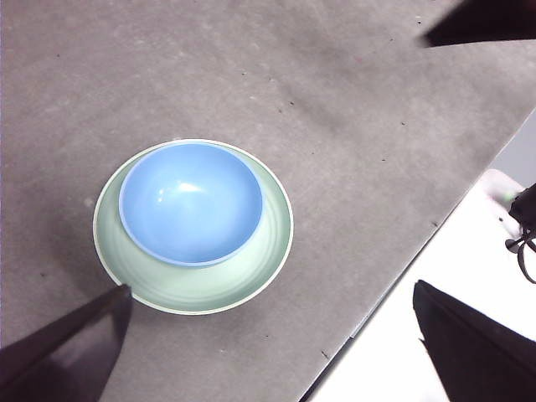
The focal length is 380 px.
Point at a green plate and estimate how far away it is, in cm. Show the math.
Location: (177, 289)
Edge pixels: (93, 226), (292, 226)
Apparent size = 292 - 93 = 199 px
Real size ~ 19.5 cm
Distance = focal length * real size / apparent size = 380 * 19.5 / 199 = 37.2 cm
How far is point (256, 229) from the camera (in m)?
0.37
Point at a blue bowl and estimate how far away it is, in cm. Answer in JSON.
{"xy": [190, 197], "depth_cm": 41.1}
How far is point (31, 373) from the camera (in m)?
0.08
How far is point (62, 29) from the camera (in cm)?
51.4
